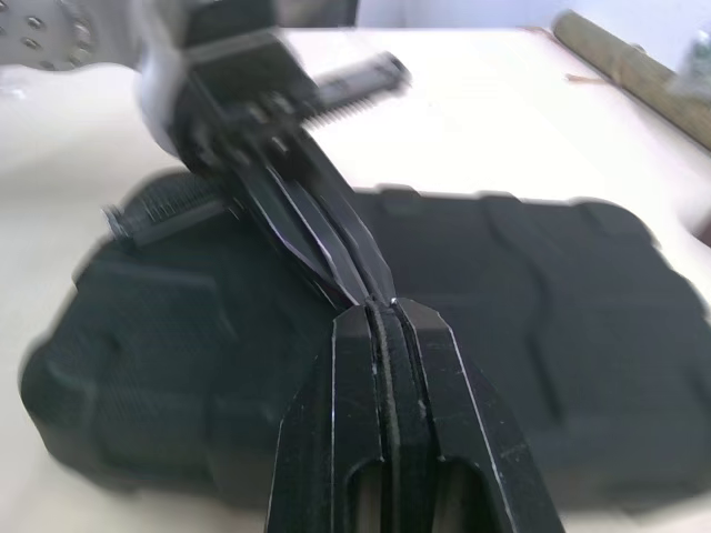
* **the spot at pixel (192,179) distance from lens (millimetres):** 181
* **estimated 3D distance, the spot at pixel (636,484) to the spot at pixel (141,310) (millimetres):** 162
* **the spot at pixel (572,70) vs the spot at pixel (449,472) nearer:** spot at pixel (449,472)
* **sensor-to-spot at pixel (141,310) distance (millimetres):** 143
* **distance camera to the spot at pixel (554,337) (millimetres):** 143
